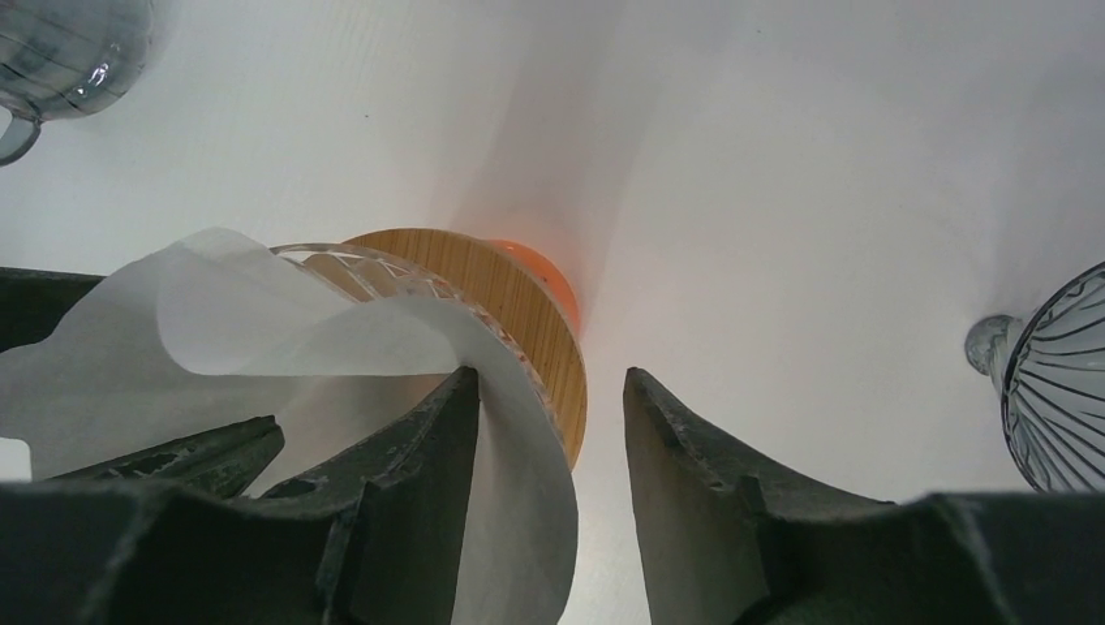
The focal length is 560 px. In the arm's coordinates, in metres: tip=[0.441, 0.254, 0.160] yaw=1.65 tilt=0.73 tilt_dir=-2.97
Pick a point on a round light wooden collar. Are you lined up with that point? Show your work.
Round light wooden collar: at (493, 280)
Going straight down, the gripper lands at: (554, 365)
Error right in the picture ≈ -0.017 m
Error up in the picture ≈ 0.023 m
Picture right, in the arm's axes = (cos(yaw), sin(yaw)) = (cos(1.65), sin(1.65)) = (-0.079, 0.997)
Picture up, in the arm's axes = (-sin(yaw), cos(yaw)) = (-0.997, -0.079)
Move = error right × picture right + error up × picture up = -0.017 × (-0.079, 0.997) + 0.023 × (-0.997, -0.079) = (-0.022, -0.019) m
Target = tip + move = (0.441, 0.254) + (-0.022, -0.019) = (0.419, 0.235) m
Distance to move = √((-0.022)² + (-0.019)²) = 0.029 m
Lined up (within 0.02 m)? 0.029 ≥ 0.02, so no
